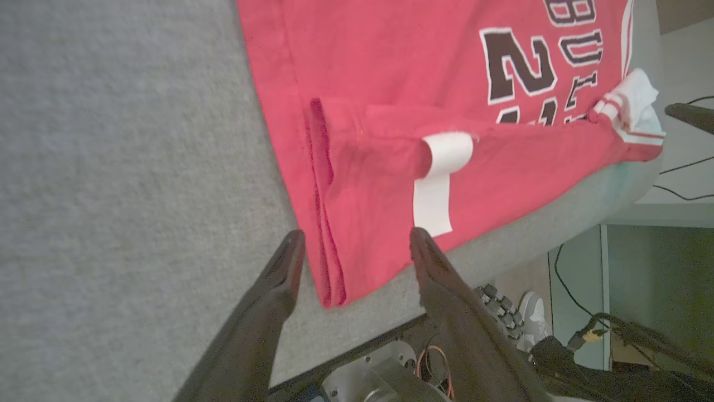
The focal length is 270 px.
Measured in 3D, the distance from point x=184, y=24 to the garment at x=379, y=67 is 7.9 cm.
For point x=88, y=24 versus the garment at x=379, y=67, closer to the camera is point x=88, y=24.
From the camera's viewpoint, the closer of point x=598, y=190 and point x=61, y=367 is point x=61, y=367.
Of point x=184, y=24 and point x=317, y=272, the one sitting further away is point x=317, y=272.
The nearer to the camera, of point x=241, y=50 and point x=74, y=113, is point x=74, y=113.
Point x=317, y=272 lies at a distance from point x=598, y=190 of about 33.3 cm.
